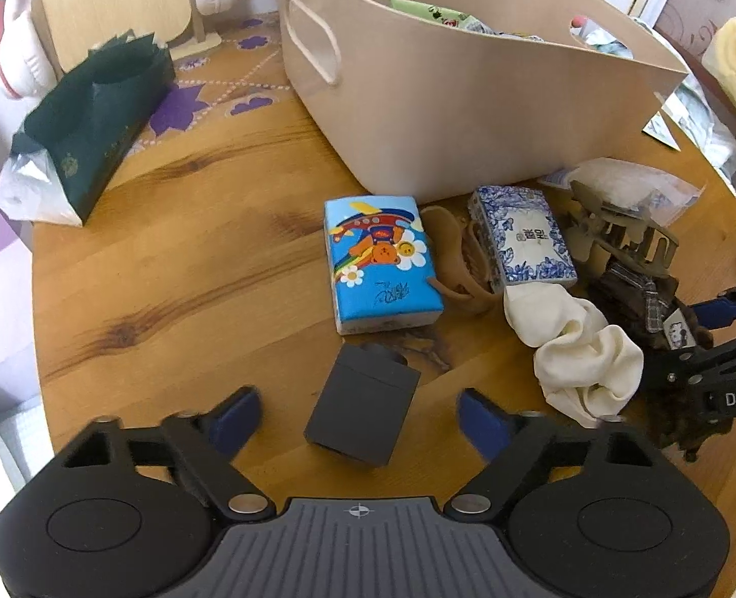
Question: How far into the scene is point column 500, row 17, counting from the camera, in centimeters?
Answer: 30.0 centimeters

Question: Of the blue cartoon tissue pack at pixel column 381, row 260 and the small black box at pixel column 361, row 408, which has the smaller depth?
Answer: The small black box

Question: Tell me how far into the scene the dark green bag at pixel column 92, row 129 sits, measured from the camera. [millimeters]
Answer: 184 millimeters

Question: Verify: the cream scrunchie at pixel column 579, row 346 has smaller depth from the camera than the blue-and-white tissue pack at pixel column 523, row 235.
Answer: Yes

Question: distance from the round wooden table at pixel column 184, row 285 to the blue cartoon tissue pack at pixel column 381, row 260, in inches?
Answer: 4.1 inches

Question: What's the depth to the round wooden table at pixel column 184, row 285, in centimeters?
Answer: 18.6 centimeters

